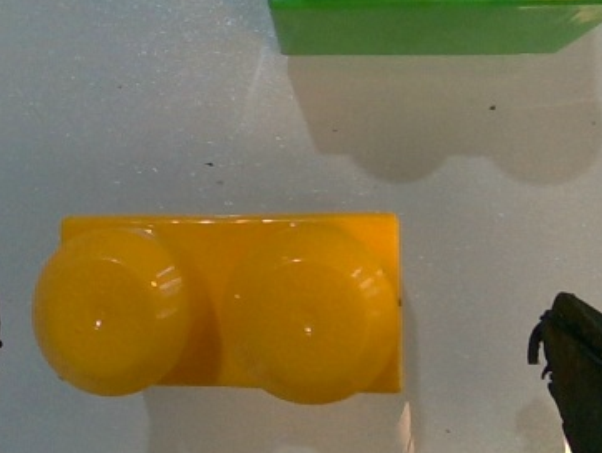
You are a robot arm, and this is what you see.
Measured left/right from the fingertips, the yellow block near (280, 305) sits 0.1 inches to the right.
